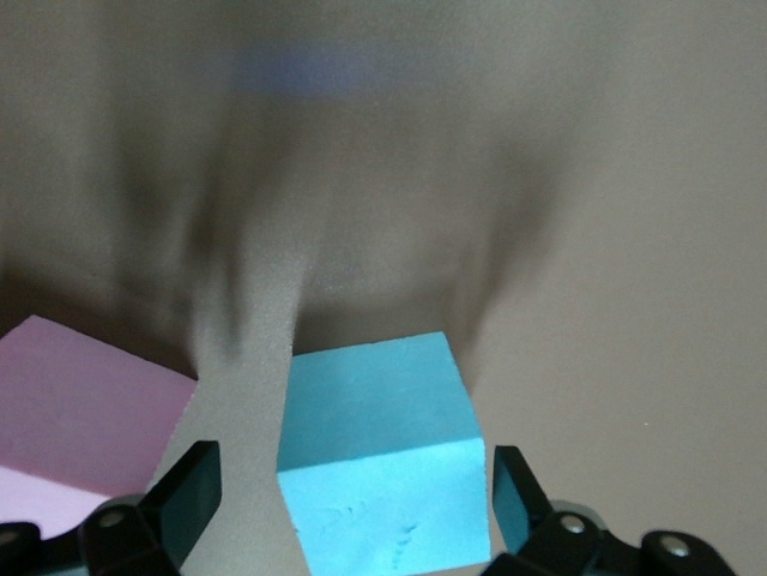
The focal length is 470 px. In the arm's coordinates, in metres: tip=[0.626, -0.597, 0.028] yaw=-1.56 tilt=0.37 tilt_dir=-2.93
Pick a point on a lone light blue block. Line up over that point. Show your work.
Lone light blue block: at (384, 462)
Going straight down, the gripper lands at: (358, 469)
Offset right in the image ≈ 0.008 m
Offset up in the image ≈ 0.026 m
Image right, in the arm's axes = (cos(yaw), sin(yaw)) = (cos(-1.56), sin(-1.56)) = (0.011, -1.000)
Image up, in the arm's axes = (-sin(yaw), cos(yaw)) = (1.000, 0.011)
Move = offset right × image right + offset up × image up = 0.008 × (0.011, -1.000) + 0.026 × (1.000, 0.011) = (0.026, -0.008) m
New position = tip + move = (0.626, -0.597) + (0.026, -0.008) = (0.652, -0.605) m
Distance to move = √(0.026² + (-0.008)²) = 0.027 m
Lined up to begin with (within 0.02 m)? 0.027 ≥ 0.02, so no
